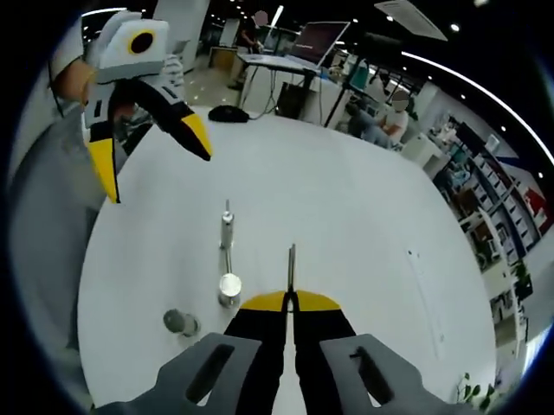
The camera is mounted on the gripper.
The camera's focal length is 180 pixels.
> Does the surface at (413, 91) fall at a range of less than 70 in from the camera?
no
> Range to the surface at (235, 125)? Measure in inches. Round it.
The depth is 17 in.
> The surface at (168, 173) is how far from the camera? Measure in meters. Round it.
0.26 m or so.
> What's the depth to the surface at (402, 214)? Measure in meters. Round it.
The camera is 0.41 m from the surface at (402, 214).
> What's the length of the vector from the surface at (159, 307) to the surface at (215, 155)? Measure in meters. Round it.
0.28 m or so.
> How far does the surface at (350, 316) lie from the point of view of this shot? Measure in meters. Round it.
0.21 m.
